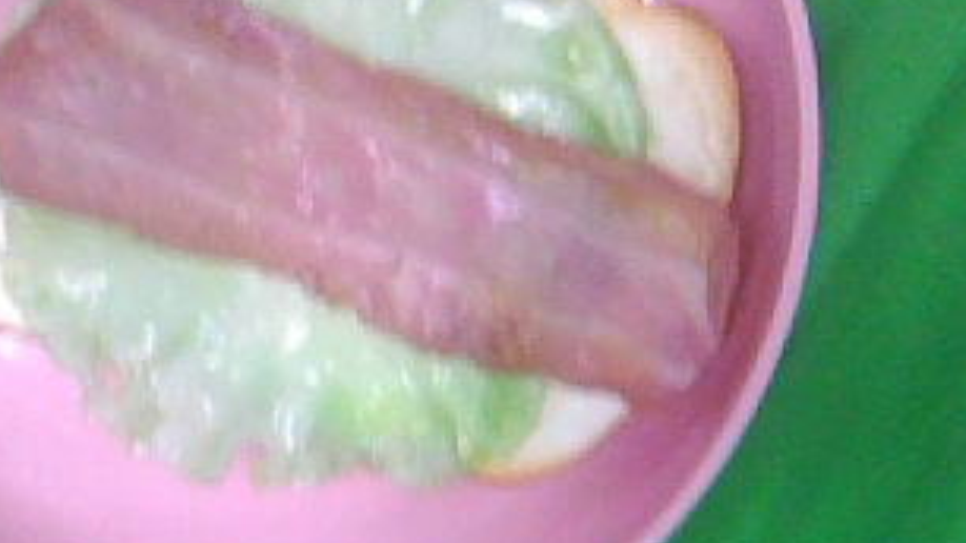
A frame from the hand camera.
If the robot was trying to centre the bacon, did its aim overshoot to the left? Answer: no
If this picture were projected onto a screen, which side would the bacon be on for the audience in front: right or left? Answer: left
